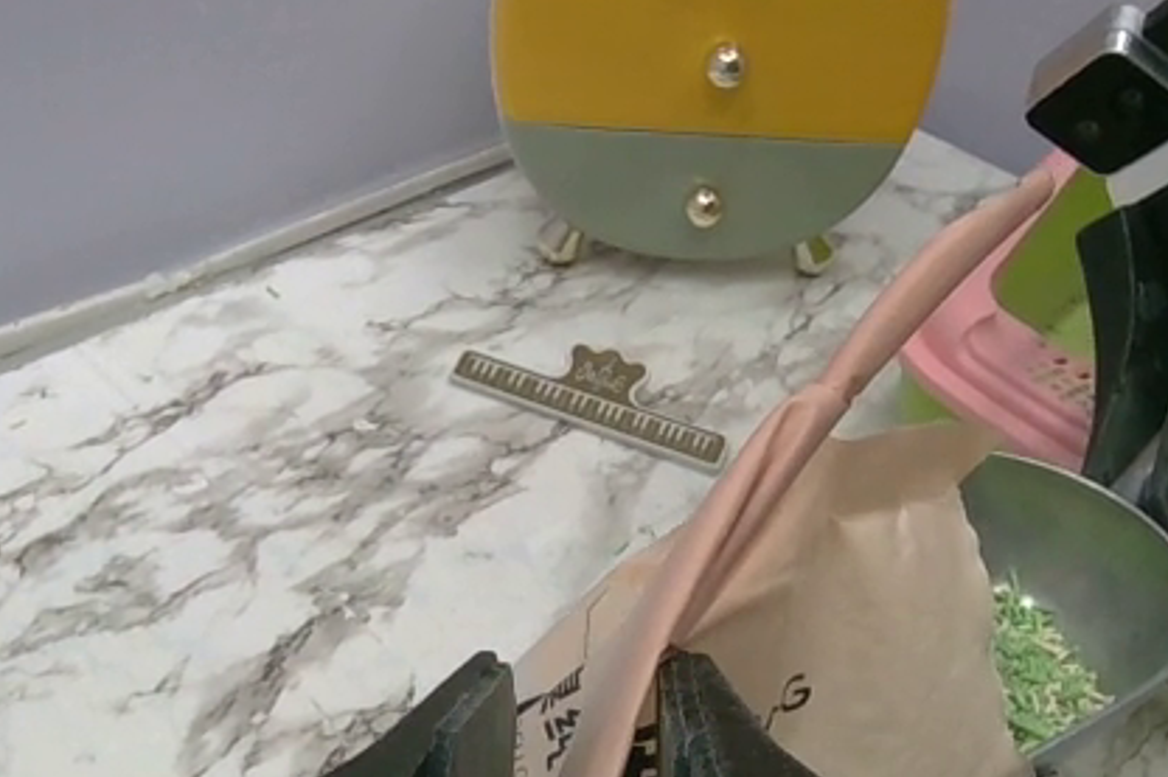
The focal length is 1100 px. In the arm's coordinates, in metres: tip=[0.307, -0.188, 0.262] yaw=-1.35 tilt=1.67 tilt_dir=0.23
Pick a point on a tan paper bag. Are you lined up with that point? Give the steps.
Tan paper bag: pixel (846, 624)
Spot straight below the gripper: (583, 676)
Gap right in the picture ≈ 0.044 m
Gap up in the picture ≈ 0.027 m
Picture right, in the arm's axes = (cos(yaw), sin(yaw)) = (cos(-1.35), sin(-1.35)) = (0.219, -0.976)
Picture up, in the arm's axes = (-sin(yaw), cos(yaw)) = (0.976, 0.219)
Move = gap right × picture right + gap up × picture up = 0.044 × (0.219, -0.976) + 0.027 × (0.976, 0.219) = (0.036, -0.037) m
New position = tip + move = (0.307, -0.188) + (0.036, -0.037) = (0.343, -0.225) m
Length of the move = √(0.036² + (-0.037)²) = 0.052 m
Lined up (within 0.02 m)? 0.052 ≥ 0.02, so no
